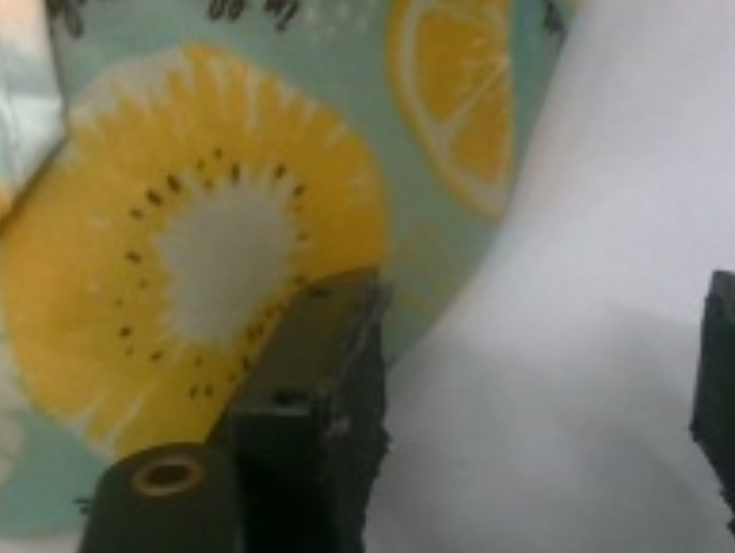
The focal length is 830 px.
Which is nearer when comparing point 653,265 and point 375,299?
point 375,299

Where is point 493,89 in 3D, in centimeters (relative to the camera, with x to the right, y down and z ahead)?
(1.8, -2.6, 11.7)

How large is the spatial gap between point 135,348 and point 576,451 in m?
0.06

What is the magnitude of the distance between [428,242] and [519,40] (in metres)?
0.03

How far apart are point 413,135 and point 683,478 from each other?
0.196 feet

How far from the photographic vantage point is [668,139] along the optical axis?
0.15 metres

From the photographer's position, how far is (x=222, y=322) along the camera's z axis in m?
0.09

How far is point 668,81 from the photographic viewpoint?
0.506 feet

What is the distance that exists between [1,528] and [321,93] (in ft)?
0.20

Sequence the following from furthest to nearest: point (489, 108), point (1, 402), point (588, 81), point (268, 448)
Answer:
point (588, 81)
point (489, 108)
point (1, 402)
point (268, 448)

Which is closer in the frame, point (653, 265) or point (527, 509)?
point (527, 509)

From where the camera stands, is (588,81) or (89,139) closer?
(89,139)

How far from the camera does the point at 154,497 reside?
0.07m

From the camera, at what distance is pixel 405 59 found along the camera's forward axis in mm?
108

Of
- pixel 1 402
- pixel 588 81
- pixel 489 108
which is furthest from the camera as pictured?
pixel 588 81

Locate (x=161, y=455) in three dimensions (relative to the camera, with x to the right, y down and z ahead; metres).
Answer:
(-0.017, 0.015, 0.070)

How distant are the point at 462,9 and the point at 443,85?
0.01 metres

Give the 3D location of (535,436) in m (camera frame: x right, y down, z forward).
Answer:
(0.024, 0.022, 0.114)

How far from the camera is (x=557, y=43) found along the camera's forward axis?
0.13 meters

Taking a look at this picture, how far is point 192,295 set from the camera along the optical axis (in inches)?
3.64

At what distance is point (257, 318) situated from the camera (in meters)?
0.10

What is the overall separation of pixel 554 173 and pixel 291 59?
0.192 ft

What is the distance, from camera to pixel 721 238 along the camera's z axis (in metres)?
0.13
